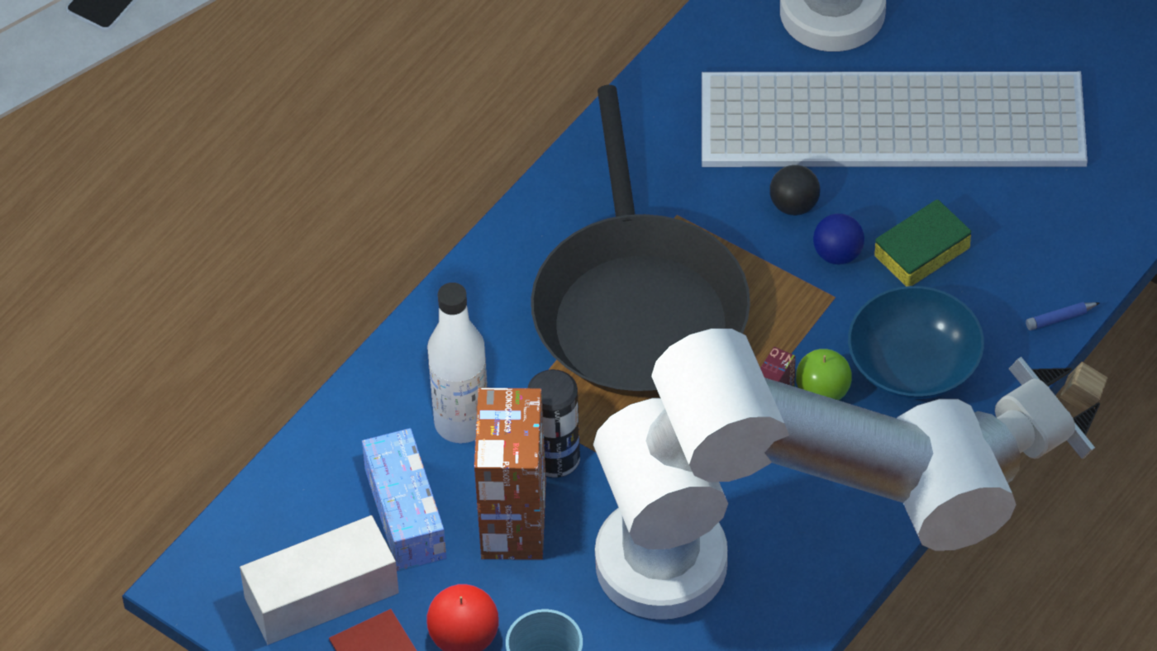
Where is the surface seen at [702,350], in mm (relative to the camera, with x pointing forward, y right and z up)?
(4218, 124, -25)

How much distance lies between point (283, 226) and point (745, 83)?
94.6 cm

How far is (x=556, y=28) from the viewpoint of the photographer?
18.800 ft

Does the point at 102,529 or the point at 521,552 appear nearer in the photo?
the point at 521,552

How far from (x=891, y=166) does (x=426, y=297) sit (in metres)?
0.551

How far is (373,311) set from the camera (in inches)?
214.79

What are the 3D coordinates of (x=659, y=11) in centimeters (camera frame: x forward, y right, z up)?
(574.4, 11.0, 42.9)

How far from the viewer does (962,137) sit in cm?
475.6

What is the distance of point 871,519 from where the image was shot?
14.678ft

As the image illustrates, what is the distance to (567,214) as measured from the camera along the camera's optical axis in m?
4.723

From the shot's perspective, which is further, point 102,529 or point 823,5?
point 102,529

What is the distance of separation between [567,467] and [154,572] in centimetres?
45.4

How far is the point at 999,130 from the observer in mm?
4759

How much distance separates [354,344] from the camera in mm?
5424

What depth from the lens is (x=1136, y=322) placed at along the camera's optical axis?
213.32 inches

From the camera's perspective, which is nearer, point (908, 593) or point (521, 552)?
point (521, 552)

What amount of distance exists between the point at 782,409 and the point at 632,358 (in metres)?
0.412
